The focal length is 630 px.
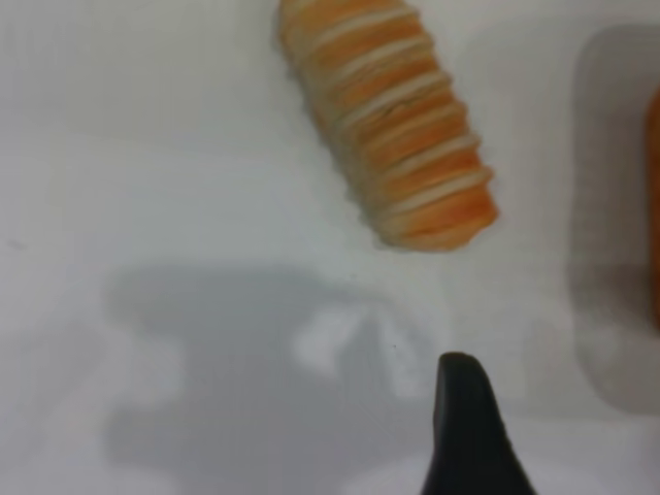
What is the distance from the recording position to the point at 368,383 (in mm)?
255

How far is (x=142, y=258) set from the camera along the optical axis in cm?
25.1

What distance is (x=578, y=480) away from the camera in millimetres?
260

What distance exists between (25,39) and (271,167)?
0.11 metres

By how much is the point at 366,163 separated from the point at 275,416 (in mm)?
104

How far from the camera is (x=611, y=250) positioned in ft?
0.93

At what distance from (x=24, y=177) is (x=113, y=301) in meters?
0.06

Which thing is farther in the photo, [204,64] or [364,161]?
[204,64]

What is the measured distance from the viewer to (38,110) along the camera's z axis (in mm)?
254

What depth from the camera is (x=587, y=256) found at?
28.1 cm

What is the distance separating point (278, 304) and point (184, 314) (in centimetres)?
3.7

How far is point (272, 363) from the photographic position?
0.25m

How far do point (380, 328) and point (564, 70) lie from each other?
0.497 feet

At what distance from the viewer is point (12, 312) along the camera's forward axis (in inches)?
9.46

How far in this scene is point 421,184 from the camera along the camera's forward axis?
0.23m

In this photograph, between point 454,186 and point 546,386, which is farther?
point 546,386

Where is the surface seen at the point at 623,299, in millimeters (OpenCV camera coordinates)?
(125, 20, 279)

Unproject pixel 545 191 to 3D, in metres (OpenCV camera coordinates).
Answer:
(0.093, -0.028, 0.284)

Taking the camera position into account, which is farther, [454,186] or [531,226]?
[531,226]

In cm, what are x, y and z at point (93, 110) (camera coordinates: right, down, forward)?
(-9.9, -5.8, 25.8)

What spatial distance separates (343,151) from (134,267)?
3.71 inches
